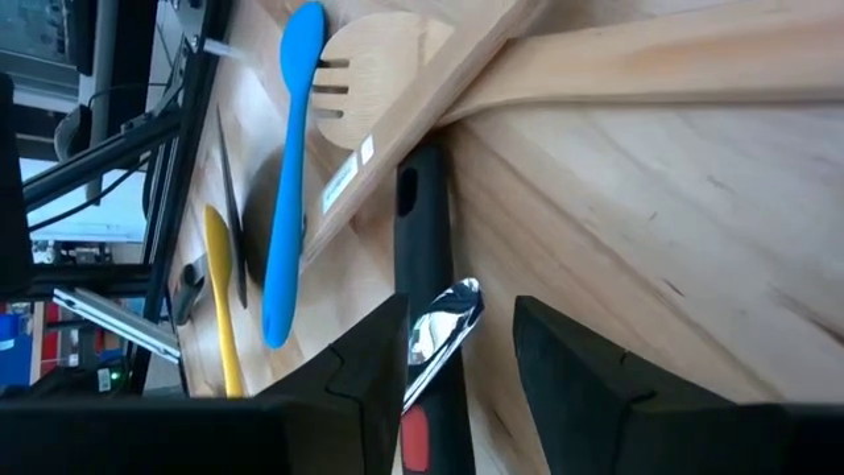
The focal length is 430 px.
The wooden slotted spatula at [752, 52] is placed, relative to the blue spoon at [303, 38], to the right in this shot.
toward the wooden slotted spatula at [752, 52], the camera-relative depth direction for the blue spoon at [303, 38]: closer
